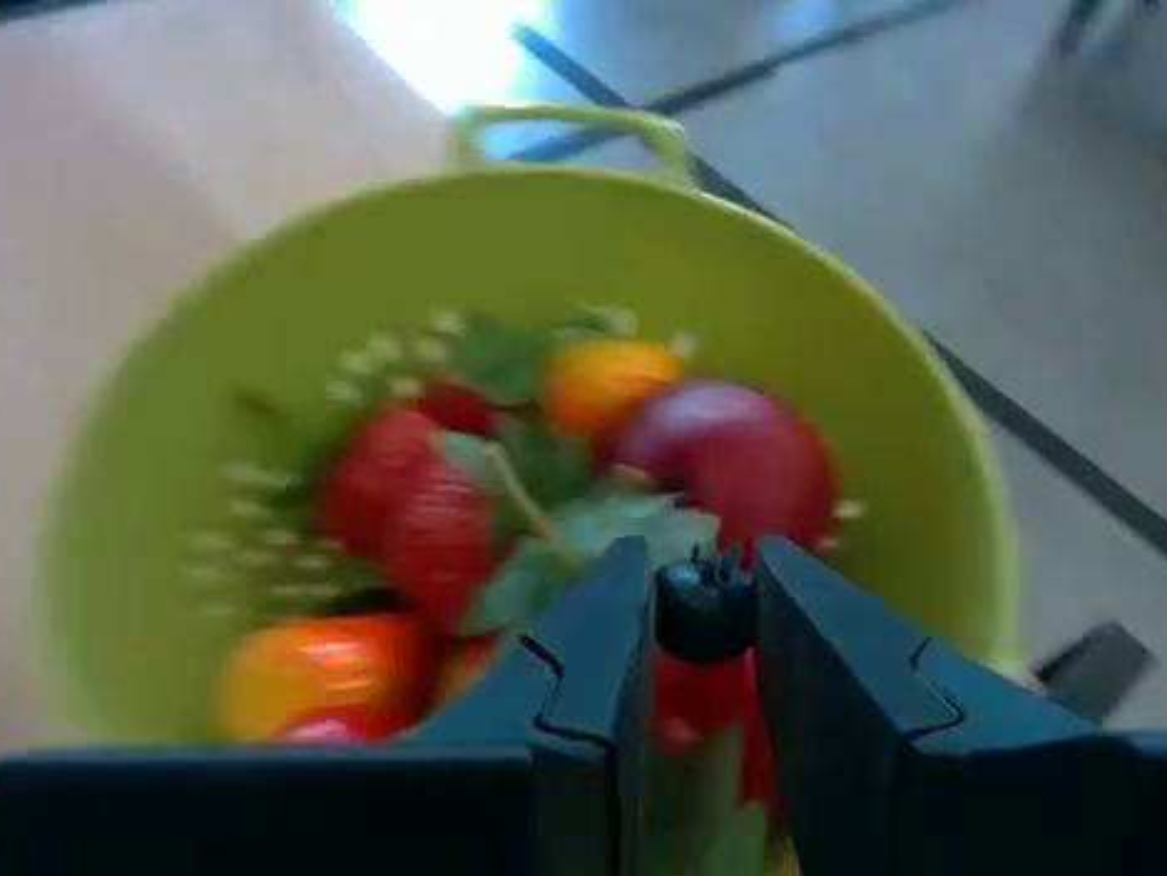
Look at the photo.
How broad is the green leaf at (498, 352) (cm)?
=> 2.0 cm
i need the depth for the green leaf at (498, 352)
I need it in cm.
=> 18.2 cm
